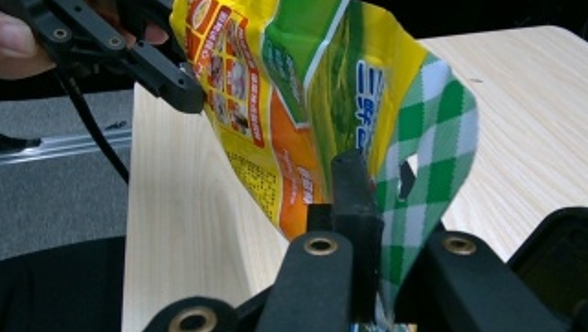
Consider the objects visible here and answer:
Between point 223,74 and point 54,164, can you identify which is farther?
point 54,164

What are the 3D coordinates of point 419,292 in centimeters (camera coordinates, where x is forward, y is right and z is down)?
(7.4, 2.4, 2.4)

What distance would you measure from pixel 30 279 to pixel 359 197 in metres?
0.379

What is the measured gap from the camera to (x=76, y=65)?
7.85 inches

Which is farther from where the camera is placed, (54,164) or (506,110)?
(54,164)

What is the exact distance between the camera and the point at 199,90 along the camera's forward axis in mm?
197

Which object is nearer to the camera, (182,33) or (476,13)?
(182,33)

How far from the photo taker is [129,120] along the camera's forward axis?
4.455 feet

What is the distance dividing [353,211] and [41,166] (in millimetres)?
1377

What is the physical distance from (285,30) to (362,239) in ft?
0.256

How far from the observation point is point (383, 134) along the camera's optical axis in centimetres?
8.5

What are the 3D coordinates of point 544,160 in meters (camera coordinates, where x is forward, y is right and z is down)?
(0.353, 0.236, -0.005)

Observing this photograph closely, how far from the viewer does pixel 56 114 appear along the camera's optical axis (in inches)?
54.33

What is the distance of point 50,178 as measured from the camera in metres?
1.199

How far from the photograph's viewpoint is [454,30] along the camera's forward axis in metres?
1.438

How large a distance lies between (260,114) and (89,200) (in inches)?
43.92

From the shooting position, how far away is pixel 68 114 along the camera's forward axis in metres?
1.379

